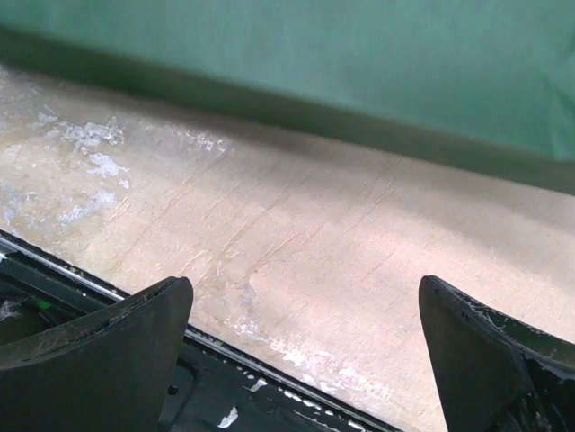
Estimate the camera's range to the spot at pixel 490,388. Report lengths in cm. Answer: 8.3cm
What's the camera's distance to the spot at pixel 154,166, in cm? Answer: 24.7cm
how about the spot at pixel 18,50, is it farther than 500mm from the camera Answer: no
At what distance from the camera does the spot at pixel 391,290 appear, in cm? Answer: 25.7cm
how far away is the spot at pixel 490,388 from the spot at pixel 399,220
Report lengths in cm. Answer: 17.9cm
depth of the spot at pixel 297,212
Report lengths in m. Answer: 0.253m
